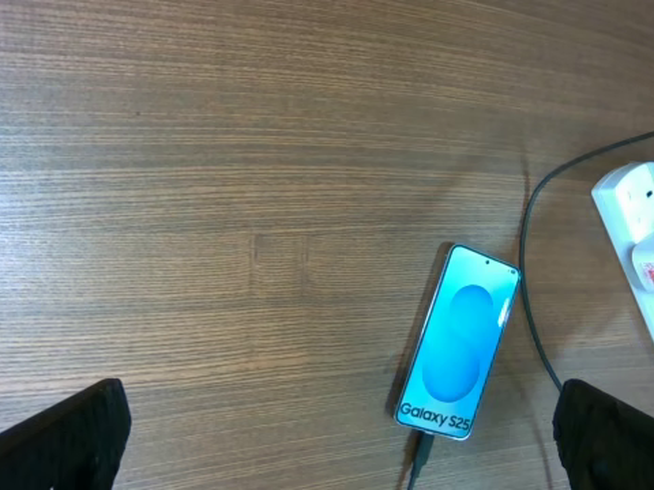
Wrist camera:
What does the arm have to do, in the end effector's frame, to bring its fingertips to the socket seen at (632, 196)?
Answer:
245 mm right, 54 mm down, 286 mm forward
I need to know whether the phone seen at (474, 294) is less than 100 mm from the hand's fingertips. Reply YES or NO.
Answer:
NO
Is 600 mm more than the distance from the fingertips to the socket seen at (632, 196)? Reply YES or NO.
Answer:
YES
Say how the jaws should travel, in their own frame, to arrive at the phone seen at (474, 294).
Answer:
102 mm right, 116 mm down, 227 mm forward
